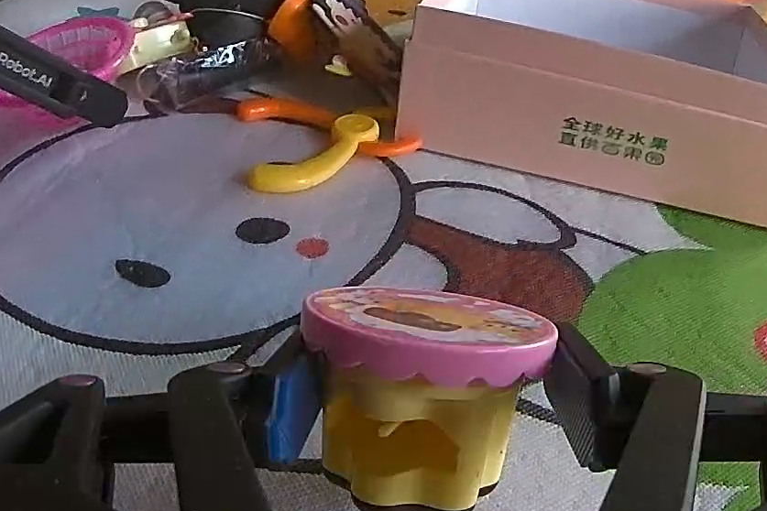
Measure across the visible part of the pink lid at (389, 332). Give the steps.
Physical size ≈ 4.3 cm
Edge pixels: (301, 323), (552, 351)
Apparent size = √((552 − 301)² + (351 − 323)²) = 253 px
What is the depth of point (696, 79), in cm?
28.3
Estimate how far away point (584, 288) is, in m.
0.251
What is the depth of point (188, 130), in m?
0.317
